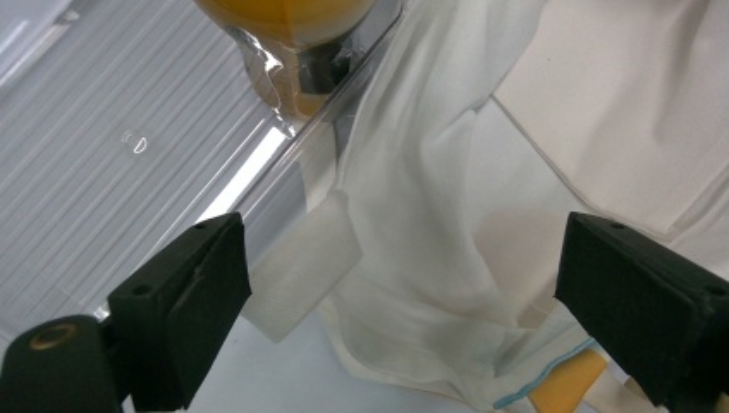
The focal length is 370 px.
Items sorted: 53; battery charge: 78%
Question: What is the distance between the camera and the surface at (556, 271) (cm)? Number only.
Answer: 24.2

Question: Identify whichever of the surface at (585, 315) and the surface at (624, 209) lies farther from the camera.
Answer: surface at (624, 209)

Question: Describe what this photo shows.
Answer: A clear plastic container with a ribbed base lies on the left, with a rounded amber-coloured object partly in view at the top. Pale, crumpled fabric fills much of the right side, with a bit of teal edging and something yellow-orange near the bottom. Two dark gripper fingers reach in from the lower left and the right.

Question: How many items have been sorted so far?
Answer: So far, 53 items have been sorted.

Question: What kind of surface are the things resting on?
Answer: They are resting on a plain, pale surface.

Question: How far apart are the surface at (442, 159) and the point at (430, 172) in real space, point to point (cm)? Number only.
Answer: 0.8

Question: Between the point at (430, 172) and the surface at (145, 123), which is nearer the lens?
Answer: point at (430, 172)

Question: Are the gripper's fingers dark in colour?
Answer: Yes, they are dark.

